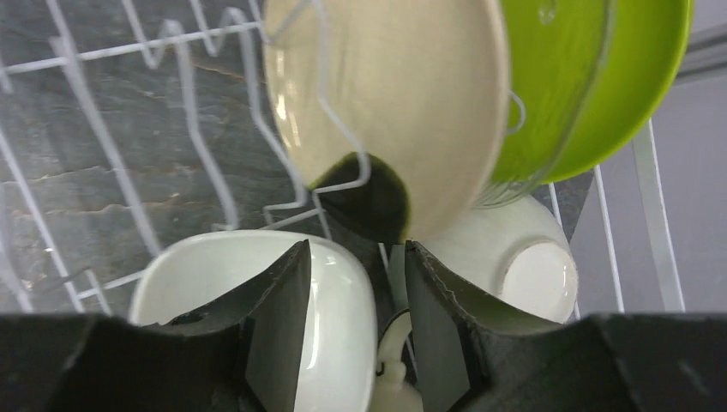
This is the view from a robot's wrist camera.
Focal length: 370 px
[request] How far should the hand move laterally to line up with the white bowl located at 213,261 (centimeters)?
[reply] left 6.4
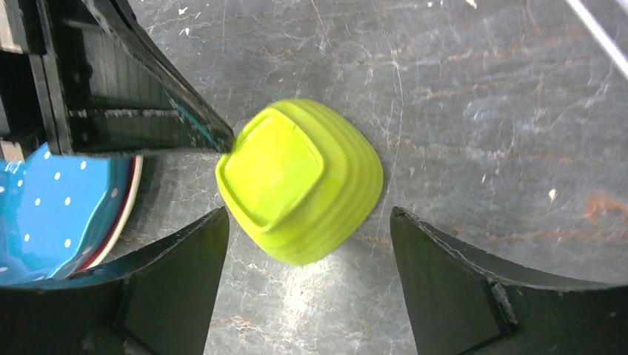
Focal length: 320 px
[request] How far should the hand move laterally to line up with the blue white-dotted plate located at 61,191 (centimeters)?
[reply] left 22.3
